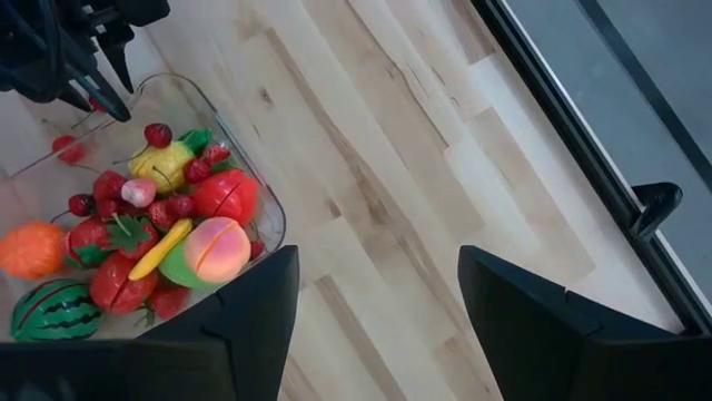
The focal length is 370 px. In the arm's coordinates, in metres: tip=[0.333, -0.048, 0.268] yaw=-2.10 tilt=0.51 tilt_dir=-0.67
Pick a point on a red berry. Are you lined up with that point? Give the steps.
Red berry: pixel (157, 131)
Going straight down, the gripper lands at: (344, 257)
Gap right in the image ~ -0.171 m
Gap up in the image ~ 0.111 m
Image right, in the arm's axes = (cos(yaw), sin(yaw)) = (cos(-2.10), sin(-2.10)) = (-0.505, -0.863)
Image up, in the arm's axes = (-sin(yaw), cos(yaw)) = (0.863, -0.505)
Move = gap right * image right + gap up * image up = -0.171 * (-0.505, -0.863) + 0.111 * (0.863, -0.505) = (0.182, 0.092) m
New position = tip + move = (0.333, -0.048) + (0.182, 0.092) = (0.515, 0.044) m
Length of the move = sqrt(0.182**2 + 0.092**2) = 0.204 m
Lined up (within 0.02 m)? 0.204 >= 0.02, so no
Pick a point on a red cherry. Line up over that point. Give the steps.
Red cherry: pixel (70, 156)
Going straight down, the gripper lands at: (344, 257)
Gap right in the image ~ -0.273 m
Gap up in the image ~ 0.099 m
Image right, in the arm's axes = (cos(yaw), sin(yaw)) = (cos(-2.10), sin(-2.10)) = (-0.505, -0.863)
Image up, in the arm's axes = (-sin(yaw), cos(yaw)) = (0.863, -0.505)
Move = gap right * image right + gap up * image up = -0.273 * (-0.505, -0.863) + 0.099 * (0.863, -0.505) = (0.223, 0.186) m
New position = tip + move = (0.333, -0.048) + (0.223, 0.186) = (0.556, 0.138) m
Length of the move = sqrt(0.223**2 + 0.186**2) = 0.290 m
Lined up before moving (within 0.02 m)? 0.290 >= 0.02, so no
